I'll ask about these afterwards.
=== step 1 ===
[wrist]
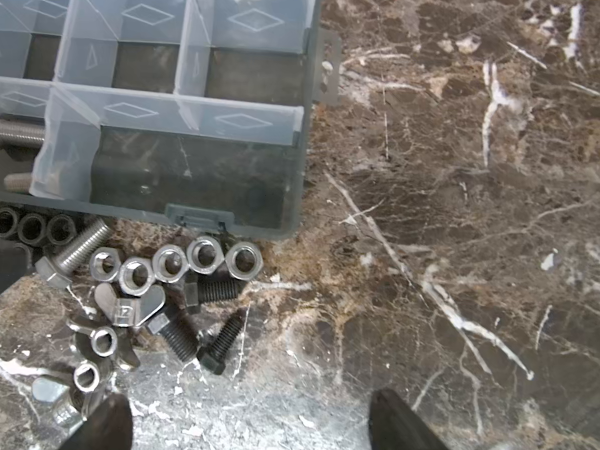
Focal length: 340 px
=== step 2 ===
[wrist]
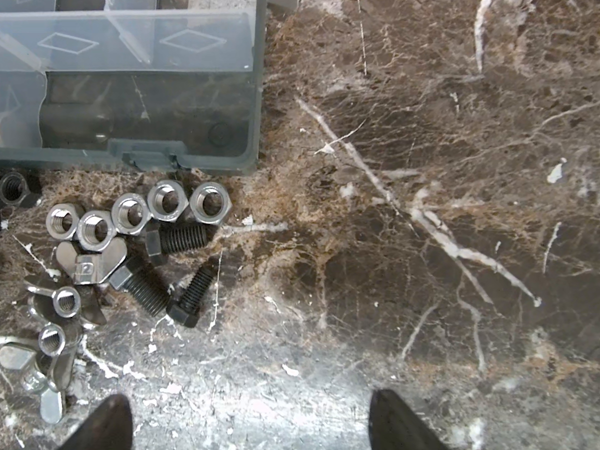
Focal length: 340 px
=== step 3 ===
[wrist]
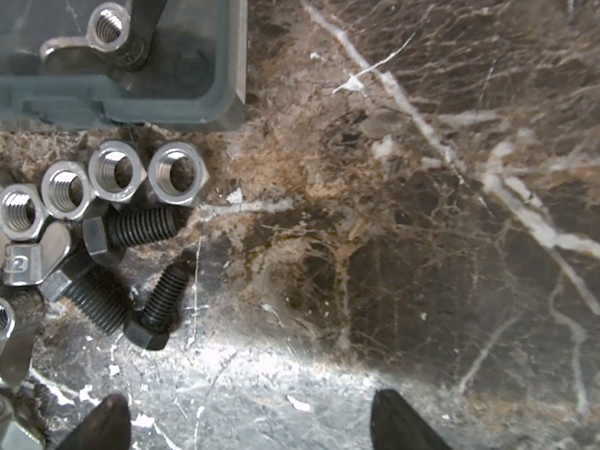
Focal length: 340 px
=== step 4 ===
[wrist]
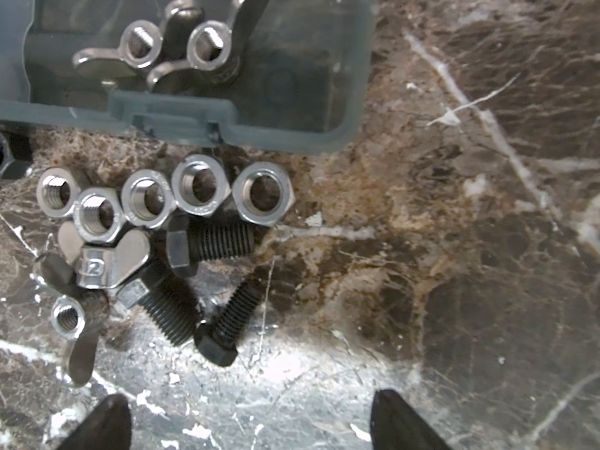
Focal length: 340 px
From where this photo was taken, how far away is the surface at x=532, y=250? Approx. 141 mm.
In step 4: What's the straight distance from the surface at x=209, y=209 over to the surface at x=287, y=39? Approx. 73 mm.
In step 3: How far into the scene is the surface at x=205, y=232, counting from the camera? Approx. 142 mm.
